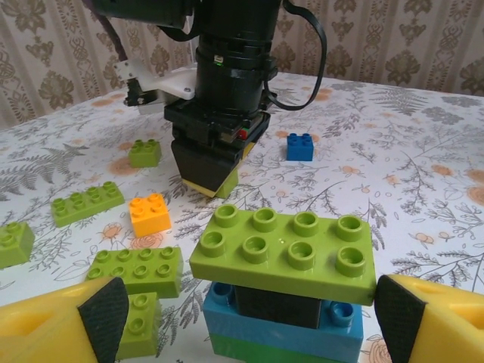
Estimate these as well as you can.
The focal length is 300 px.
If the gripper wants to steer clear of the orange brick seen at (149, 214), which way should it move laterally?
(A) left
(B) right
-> B
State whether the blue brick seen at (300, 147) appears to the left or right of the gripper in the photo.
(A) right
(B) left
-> A
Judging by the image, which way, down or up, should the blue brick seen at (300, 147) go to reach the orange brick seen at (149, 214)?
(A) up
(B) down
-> B
